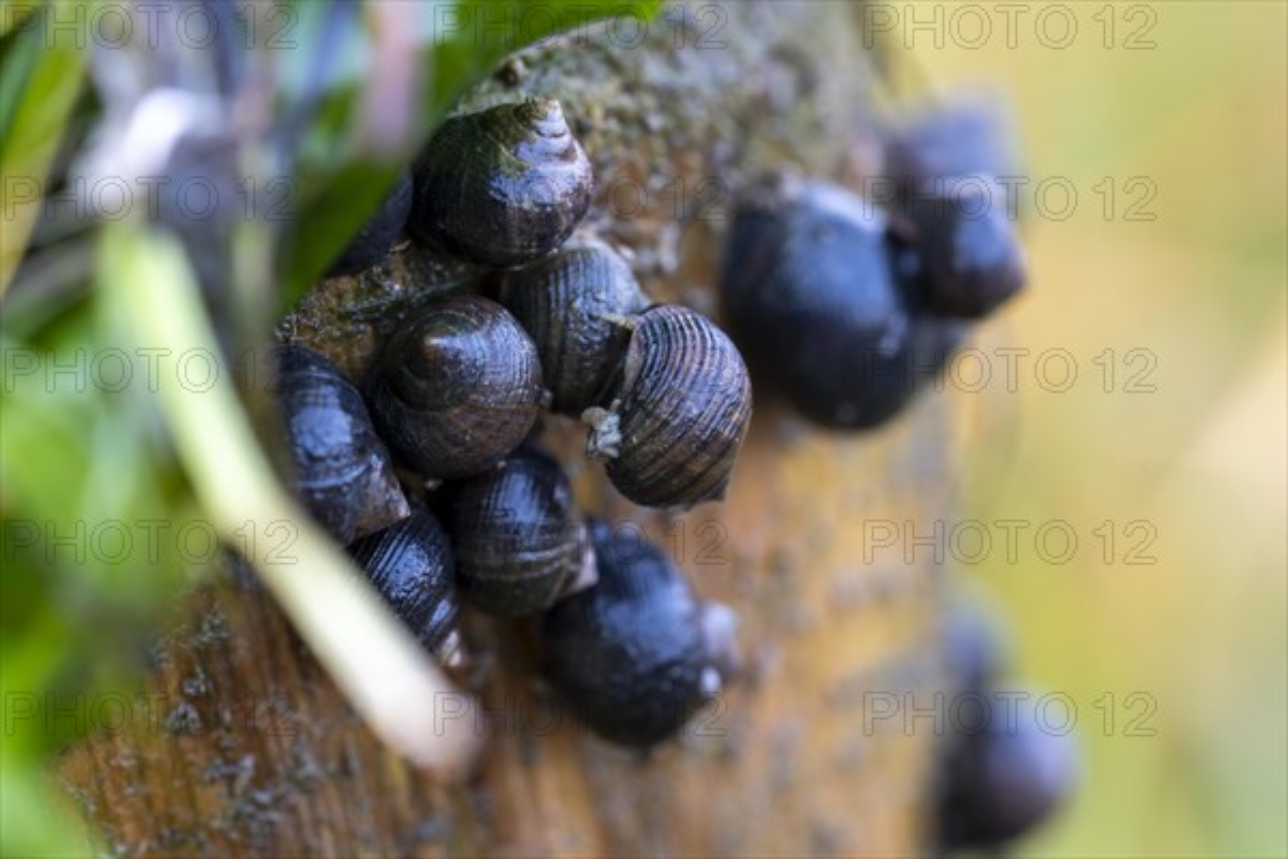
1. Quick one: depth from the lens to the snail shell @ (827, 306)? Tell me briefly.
Close to 163 mm.
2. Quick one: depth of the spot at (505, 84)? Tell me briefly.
Close to 140 mm.
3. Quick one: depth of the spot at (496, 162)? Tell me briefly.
Close to 131 mm.
